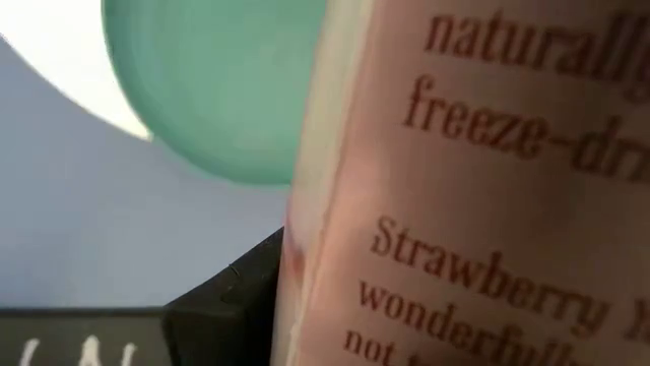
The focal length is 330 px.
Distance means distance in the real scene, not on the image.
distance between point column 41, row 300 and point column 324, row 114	38.2 centimeters
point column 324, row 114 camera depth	6.3 centimeters
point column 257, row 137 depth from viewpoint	31.3 centimeters
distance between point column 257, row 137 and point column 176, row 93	7.9 centimeters
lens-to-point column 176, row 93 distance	26.8 centimeters
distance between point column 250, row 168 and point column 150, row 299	18.8 centimeters
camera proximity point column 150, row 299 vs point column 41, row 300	point column 41, row 300
